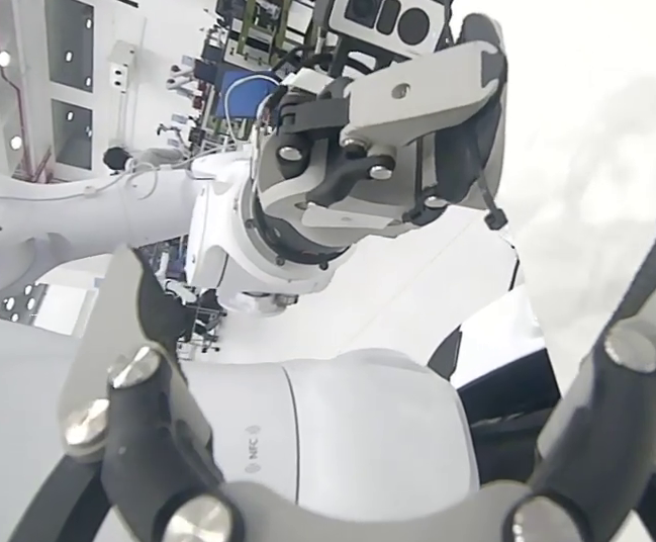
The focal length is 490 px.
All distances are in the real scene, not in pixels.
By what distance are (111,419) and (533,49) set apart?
0.409 m

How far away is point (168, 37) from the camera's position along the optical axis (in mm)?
5251

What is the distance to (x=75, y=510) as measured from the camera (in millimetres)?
82

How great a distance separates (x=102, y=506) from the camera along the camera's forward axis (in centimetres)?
8.6

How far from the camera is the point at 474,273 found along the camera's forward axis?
1445 mm

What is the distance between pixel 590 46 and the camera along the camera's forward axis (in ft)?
0.968

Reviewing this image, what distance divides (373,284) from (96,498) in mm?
2120

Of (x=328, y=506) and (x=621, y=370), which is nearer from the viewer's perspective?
(x=621, y=370)

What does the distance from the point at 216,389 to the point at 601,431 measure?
0.431 m

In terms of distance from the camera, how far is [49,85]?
547.9cm

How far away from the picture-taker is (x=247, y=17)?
3.269 meters

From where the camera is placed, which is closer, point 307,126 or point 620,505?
point 620,505

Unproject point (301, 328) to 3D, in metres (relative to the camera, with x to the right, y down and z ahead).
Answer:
(-0.116, 0.335, 3.090)

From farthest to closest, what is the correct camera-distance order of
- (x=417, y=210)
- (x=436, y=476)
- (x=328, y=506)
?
(x=436, y=476)
(x=328, y=506)
(x=417, y=210)

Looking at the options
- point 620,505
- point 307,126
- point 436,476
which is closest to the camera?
point 620,505

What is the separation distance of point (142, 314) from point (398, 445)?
0.396 meters

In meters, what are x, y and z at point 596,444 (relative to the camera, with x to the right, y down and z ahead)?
(0.038, 0.024, 0.061)

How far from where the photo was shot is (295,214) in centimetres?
20.0

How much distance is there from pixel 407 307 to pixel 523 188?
150.7cm

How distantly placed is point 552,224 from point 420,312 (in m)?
1.450

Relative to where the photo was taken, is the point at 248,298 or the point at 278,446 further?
the point at 278,446

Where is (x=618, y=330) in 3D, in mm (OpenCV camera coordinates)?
(50, 10, 72)

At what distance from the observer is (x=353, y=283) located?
2.415m
